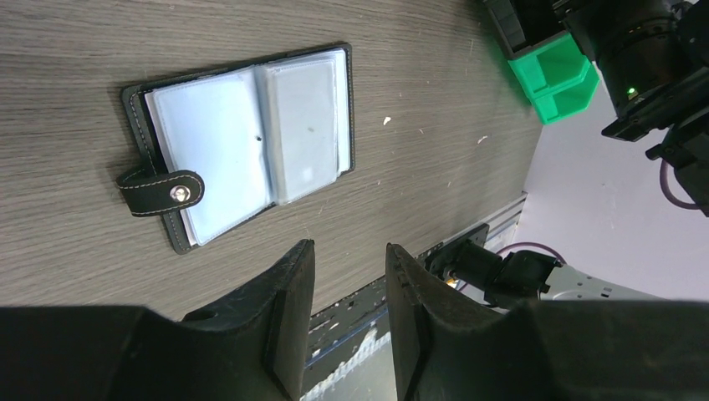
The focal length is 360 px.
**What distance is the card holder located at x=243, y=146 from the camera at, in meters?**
approx. 0.222 meters

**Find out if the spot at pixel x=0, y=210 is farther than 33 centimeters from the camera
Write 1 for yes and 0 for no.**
0

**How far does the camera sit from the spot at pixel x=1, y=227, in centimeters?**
approx. 15.8 centimeters

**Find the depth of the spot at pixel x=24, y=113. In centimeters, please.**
approx. 15.0 centimeters

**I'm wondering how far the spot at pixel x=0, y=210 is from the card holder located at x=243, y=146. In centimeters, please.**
approx. 11.5 centimeters

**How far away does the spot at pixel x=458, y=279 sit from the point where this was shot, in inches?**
approx. 22.9 inches

